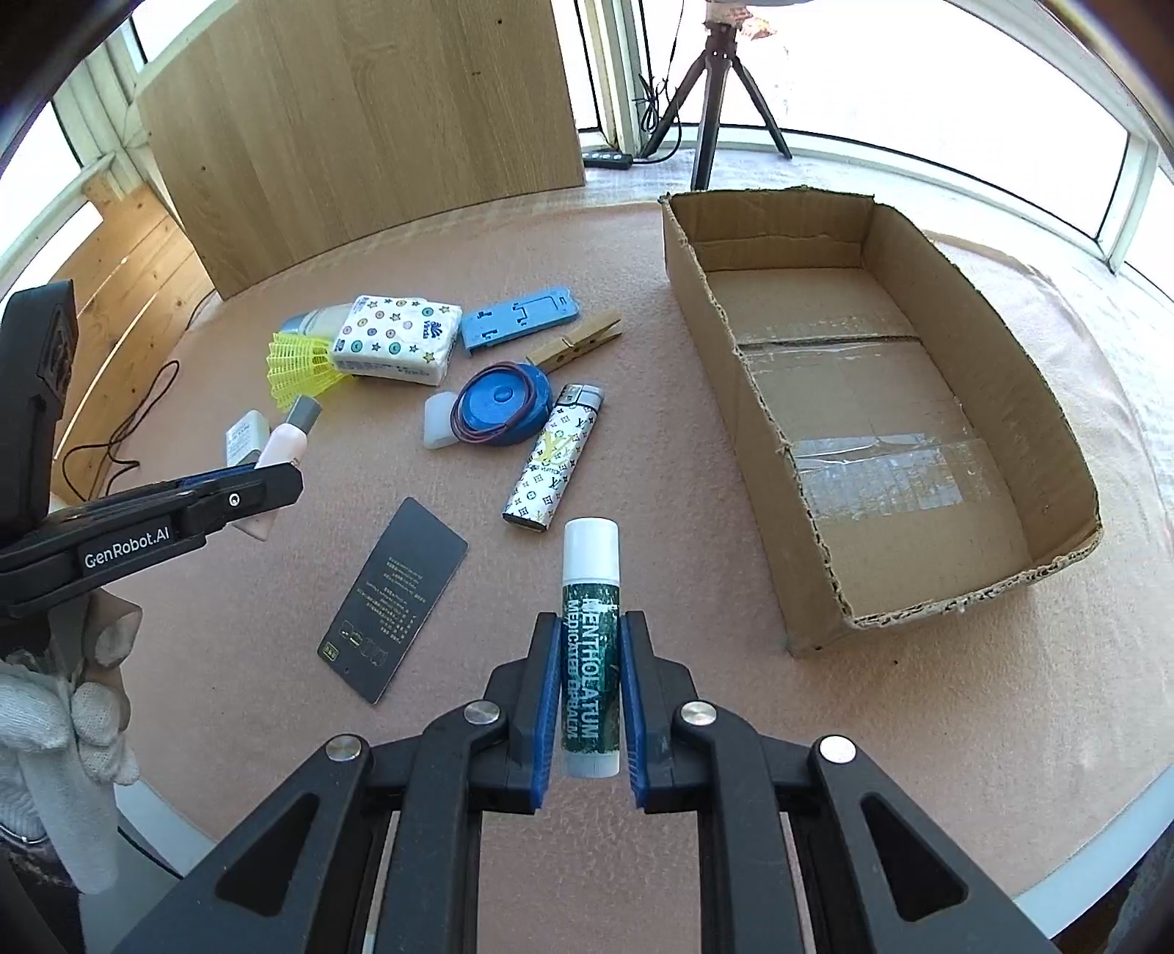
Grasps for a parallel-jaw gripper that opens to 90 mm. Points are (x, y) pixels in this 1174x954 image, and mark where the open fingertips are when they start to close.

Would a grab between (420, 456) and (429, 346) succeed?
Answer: No

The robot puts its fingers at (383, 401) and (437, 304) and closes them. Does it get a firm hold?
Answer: Yes

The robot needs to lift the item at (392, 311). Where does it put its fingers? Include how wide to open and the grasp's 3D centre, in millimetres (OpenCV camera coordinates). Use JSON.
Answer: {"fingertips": [[340, 385], [455, 357]], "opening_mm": 87, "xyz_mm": [-122, -86, 256]}

